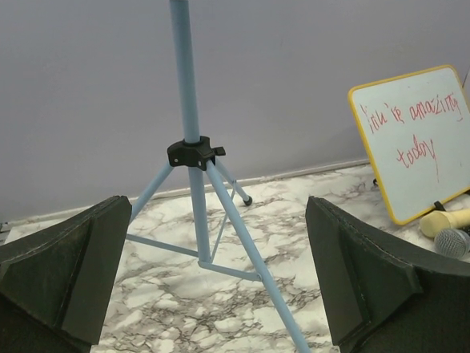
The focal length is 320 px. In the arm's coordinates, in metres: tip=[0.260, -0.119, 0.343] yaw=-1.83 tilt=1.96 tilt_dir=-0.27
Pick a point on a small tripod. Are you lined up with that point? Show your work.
Small tripod: at (193, 152)
Where the gripper would land if lowered straight down: below the image
Offset right in the image ≈ -0.040 m
Offset up in the image ≈ 0.221 m
Image right, in the arm's axes = (cos(yaw), sin(yaw)) = (cos(-1.83), sin(-1.83)) = (-0.256, -0.967)
Image up, in the arm's axes = (-sin(yaw), cos(yaw)) = (0.967, -0.256)
Move = offset right × image right + offset up × image up = -0.040 × (-0.256, -0.967) + 0.221 × (0.967, -0.256) = (0.224, -0.018) m
New position = tip + move = (0.260, -0.119) + (0.224, -0.018) = (0.484, -0.137) m
Length of the move = √(0.224² + (-0.018)²) = 0.225 m
Lined up (within 0.02 m)? 0.225 ≥ 0.02, so no
